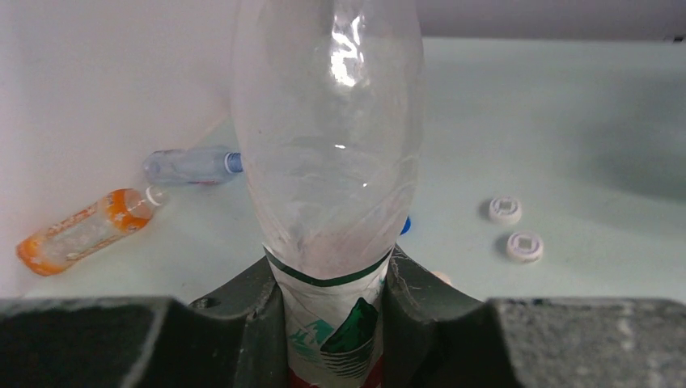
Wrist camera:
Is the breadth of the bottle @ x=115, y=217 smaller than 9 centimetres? Yes
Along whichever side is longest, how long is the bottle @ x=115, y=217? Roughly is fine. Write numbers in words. Twenty-one centimetres
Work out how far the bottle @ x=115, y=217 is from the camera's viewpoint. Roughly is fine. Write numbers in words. Forty-eight centimetres
